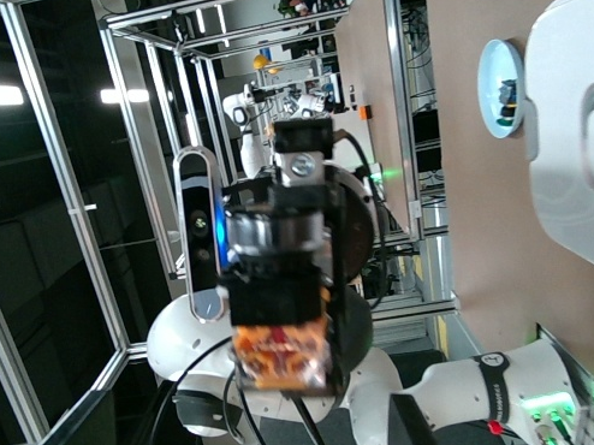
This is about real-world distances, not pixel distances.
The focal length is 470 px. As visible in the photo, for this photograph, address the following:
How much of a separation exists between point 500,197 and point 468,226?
0.912 feet

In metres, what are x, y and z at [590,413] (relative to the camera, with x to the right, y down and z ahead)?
(0.502, 0.326, 0.791)

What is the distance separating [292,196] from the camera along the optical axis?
0.185 m

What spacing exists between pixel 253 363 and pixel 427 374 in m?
0.782

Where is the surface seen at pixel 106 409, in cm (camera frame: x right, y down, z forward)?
(-5.9, 5.8, 13.9)

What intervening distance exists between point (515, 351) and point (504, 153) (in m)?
0.403

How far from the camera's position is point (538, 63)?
0.470 m

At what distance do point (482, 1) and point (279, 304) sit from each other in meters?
1.005

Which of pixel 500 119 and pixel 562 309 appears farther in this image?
pixel 500 119

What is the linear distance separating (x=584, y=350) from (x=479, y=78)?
1.835 feet

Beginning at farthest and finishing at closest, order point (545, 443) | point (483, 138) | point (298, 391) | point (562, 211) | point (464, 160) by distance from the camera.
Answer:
point (464, 160), point (483, 138), point (545, 443), point (562, 211), point (298, 391)

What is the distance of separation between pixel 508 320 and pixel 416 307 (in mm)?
516

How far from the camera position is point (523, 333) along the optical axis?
103.7 cm

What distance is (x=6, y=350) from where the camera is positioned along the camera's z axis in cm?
101.1

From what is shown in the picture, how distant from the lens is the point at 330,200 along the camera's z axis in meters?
0.190

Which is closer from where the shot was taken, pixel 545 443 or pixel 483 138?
pixel 545 443

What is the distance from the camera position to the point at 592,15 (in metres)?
0.377

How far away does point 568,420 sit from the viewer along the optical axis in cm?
81.5

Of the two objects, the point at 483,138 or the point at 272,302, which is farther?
the point at 483,138

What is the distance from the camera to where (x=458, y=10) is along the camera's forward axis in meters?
1.100

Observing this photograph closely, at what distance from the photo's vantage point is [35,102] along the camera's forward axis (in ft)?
4.498

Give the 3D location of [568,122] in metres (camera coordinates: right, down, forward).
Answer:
(0.248, -0.092, 0.431)

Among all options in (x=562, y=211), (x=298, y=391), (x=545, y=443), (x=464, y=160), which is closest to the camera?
(x=298, y=391)
